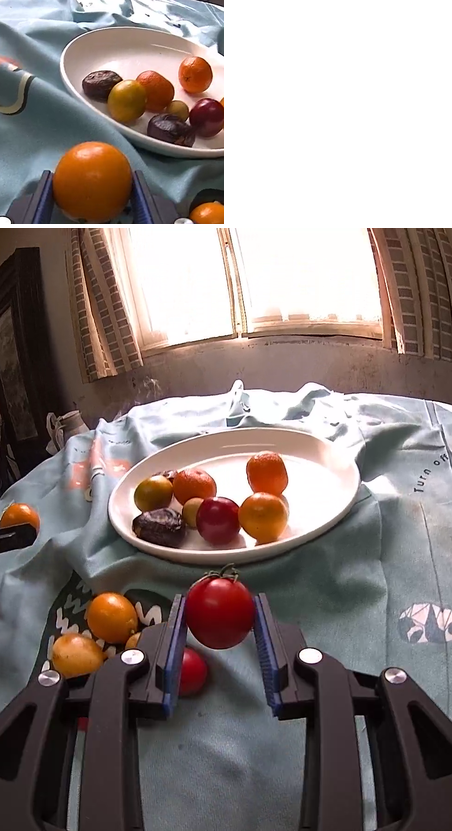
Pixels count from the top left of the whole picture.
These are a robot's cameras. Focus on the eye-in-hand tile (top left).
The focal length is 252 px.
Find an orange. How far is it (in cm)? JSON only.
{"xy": [92, 181], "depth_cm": 10.2}
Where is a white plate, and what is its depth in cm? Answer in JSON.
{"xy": [91, 41], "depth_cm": 33.3}
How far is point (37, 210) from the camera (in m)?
0.09
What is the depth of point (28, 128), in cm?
22.0
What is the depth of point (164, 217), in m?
0.08
